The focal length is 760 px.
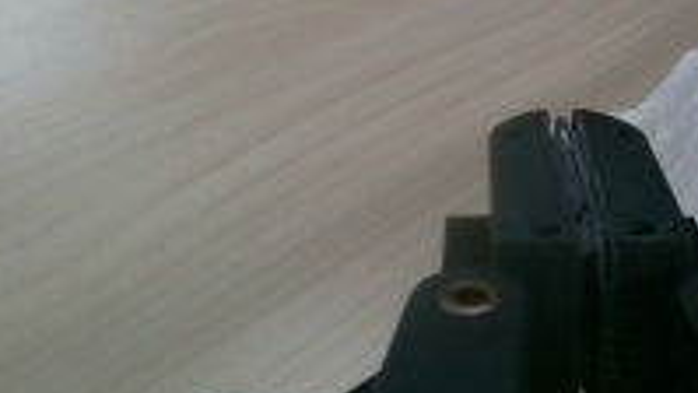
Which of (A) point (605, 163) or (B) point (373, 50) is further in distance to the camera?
(B) point (373, 50)

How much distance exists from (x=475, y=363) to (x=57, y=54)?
0.738 ft

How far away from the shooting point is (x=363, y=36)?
289 millimetres

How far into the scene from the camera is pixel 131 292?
206 millimetres

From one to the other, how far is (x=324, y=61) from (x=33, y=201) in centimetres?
10.5

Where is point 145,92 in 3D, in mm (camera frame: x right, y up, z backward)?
(-62, 33, -251)

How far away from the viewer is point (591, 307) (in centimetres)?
8.1

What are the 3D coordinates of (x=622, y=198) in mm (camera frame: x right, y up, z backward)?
(31, 0, -83)

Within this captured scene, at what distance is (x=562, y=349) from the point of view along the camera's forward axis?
3.08 inches

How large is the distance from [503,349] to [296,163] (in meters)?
0.181

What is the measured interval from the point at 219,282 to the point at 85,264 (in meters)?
0.033

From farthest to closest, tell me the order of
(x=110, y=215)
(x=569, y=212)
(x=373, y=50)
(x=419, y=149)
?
(x=373, y=50) > (x=419, y=149) > (x=110, y=215) > (x=569, y=212)

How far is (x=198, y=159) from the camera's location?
23.7cm

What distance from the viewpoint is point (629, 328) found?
76 mm

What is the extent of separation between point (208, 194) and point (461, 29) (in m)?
0.130

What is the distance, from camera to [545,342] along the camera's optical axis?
3.10 inches

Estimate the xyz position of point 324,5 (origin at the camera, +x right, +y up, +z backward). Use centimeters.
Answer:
(-0.9, 7.4, -29.7)

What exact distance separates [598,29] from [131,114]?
0.197 m

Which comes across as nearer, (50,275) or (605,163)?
(605,163)

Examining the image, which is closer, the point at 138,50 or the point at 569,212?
the point at 569,212

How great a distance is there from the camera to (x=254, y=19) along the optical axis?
285mm

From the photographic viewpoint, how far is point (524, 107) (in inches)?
10.97

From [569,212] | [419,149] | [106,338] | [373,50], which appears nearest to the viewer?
[569,212]
